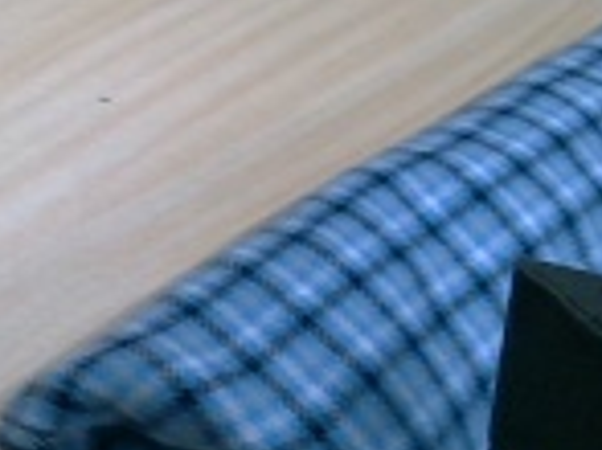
The depth of the surface at [571, 59] is 179 millimetres.
The distance from the camera to the surface at [464, 190] exceeds that to the surface at [595, 321] by 57 millimetres.
The surface at [43, 67] appears at a camera distance of 160 millimetres.
The surface at [239, 402] and the surface at [526, 321] sit about 34 millimetres from each other.
Seen from the camera, the surface at [444, 165] lies at a depth of 147 millimetres.
